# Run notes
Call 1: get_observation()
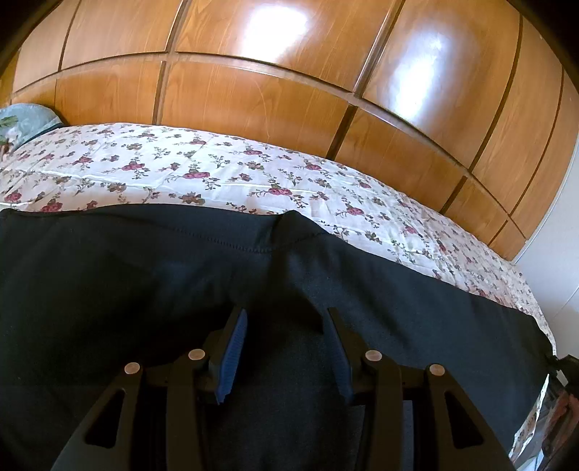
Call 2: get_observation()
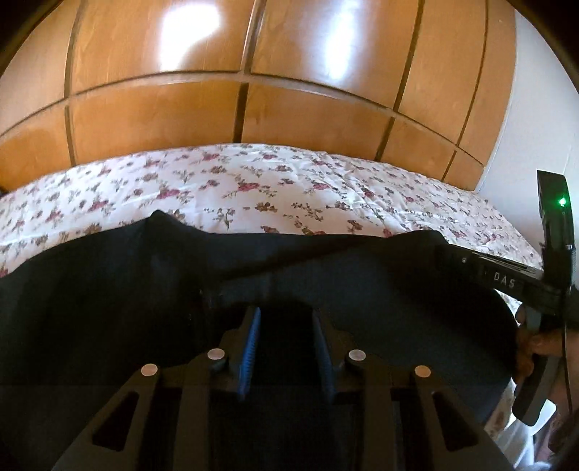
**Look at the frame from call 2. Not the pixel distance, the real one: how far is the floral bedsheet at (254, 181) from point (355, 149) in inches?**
I get 14.5 inches.

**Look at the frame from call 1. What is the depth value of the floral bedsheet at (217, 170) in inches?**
It's roughly 10.1 inches from the lens.

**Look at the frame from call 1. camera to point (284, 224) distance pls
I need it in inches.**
7.1 inches or so.

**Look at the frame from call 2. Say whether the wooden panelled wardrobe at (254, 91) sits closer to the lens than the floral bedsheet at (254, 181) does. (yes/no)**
no

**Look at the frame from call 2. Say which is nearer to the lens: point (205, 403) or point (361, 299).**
Should be point (205, 403).

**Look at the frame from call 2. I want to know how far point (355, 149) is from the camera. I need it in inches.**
It's 20.5 inches away.

